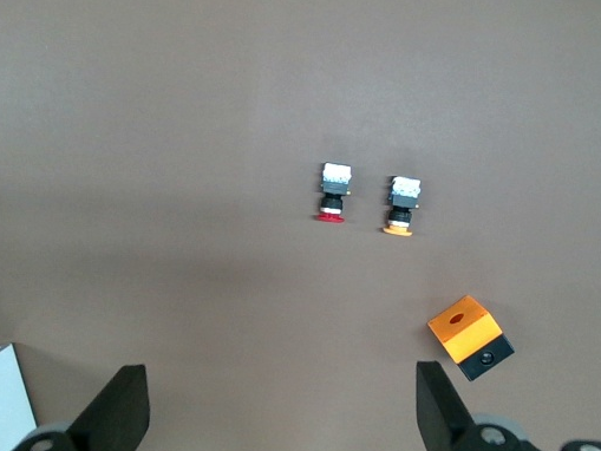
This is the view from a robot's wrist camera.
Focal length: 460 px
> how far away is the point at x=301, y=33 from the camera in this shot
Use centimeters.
58.6cm
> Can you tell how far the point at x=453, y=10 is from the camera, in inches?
22.8in
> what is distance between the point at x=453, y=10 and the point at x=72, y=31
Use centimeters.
50.0cm
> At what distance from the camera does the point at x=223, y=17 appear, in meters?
0.583m
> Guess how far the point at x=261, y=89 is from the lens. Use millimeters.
599mm
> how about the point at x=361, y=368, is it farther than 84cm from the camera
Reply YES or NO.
NO
